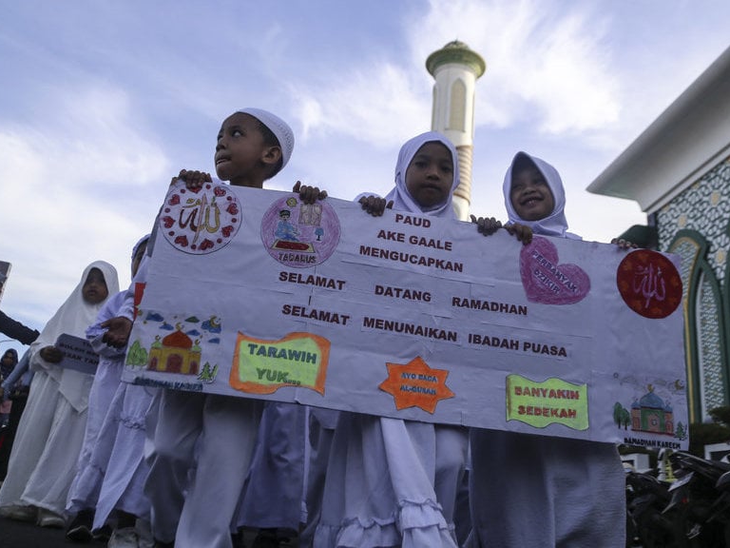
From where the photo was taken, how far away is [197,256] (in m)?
2.34

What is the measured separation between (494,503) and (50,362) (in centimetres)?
261

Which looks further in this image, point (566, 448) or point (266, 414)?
point (266, 414)

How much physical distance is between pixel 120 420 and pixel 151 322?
1042 millimetres

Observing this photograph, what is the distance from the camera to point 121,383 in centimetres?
341

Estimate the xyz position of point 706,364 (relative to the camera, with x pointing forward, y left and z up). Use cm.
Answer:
(1310, -621, -165)

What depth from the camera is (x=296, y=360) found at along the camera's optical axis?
88.3 inches

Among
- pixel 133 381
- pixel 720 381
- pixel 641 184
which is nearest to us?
pixel 133 381

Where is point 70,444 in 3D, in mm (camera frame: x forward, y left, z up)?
(3828, 1526, -885)

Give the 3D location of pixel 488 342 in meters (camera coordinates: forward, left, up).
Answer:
(2.38, -0.40, -0.22)

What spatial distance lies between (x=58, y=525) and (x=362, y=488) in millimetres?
2084

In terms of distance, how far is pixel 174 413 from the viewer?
230cm

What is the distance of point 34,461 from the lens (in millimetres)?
3861

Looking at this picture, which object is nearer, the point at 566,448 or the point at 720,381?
the point at 566,448

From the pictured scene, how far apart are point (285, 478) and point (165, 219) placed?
1.17 meters

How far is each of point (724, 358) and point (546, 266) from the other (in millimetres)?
11541

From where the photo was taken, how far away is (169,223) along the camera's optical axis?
7.77 feet

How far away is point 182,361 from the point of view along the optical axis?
2226 mm

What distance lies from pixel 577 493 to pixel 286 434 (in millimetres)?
1151

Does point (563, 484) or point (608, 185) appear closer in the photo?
point (563, 484)

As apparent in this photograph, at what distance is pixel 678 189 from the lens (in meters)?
14.9

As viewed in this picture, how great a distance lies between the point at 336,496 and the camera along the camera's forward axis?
2.28 m

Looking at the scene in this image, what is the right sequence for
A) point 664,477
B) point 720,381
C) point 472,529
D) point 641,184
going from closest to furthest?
point 472,529 < point 664,477 < point 720,381 < point 641,184
